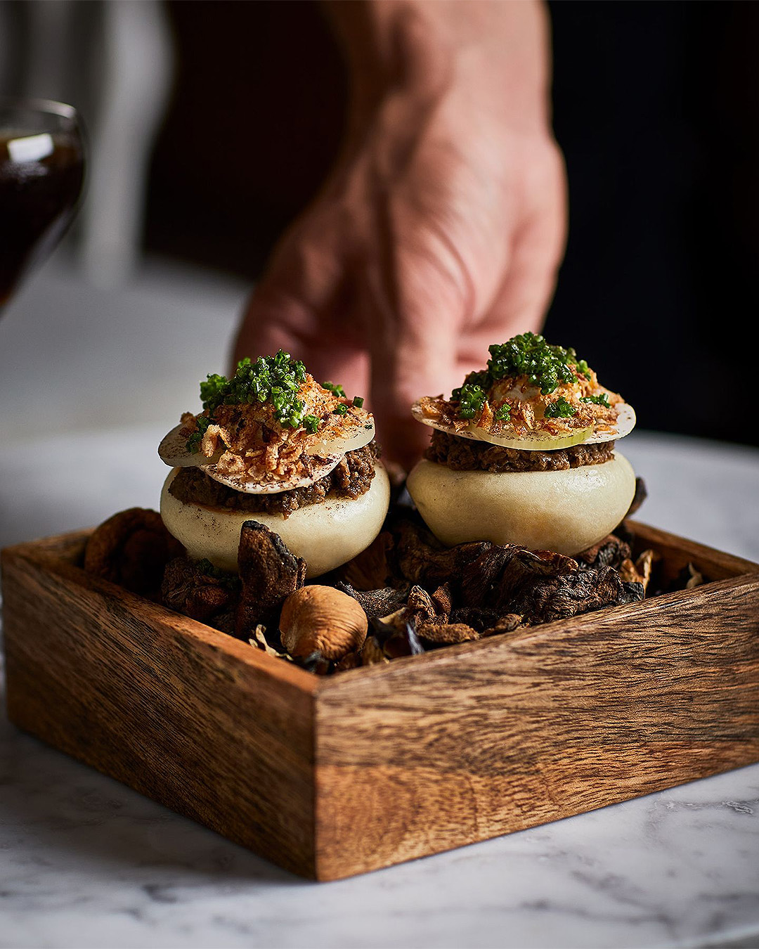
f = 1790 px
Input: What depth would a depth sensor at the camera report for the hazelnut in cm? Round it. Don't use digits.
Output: Thirty-seven centimetres.
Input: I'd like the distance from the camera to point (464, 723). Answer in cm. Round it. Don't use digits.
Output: Thirty-six centimetres.
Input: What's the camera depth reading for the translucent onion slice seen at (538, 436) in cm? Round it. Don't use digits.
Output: Forty centimetres.
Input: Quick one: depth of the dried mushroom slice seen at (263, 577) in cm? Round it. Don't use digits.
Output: Thirty-seven centimetres.
